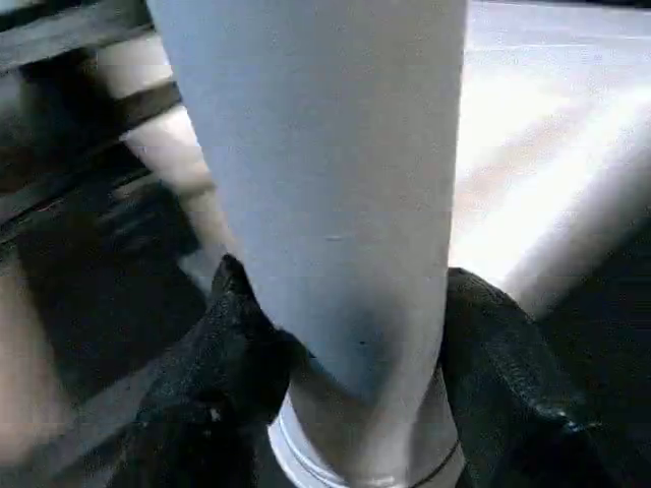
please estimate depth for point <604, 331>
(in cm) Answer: Estimated at 18.2 cm.
